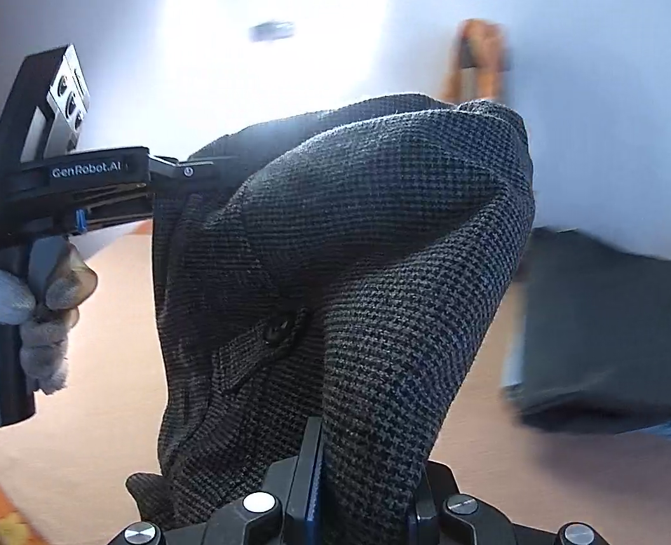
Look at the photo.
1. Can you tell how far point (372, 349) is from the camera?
Point (372, 349) lies at roughly 9.7 cm from the camera.
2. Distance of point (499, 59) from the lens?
Measured from the camera, point (499, 59) is 35.8 cm away.
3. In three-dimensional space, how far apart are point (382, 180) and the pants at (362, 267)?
The real-world distance between point (382, 180) and the pants at (362, 267) is approximately 2.8 cm.
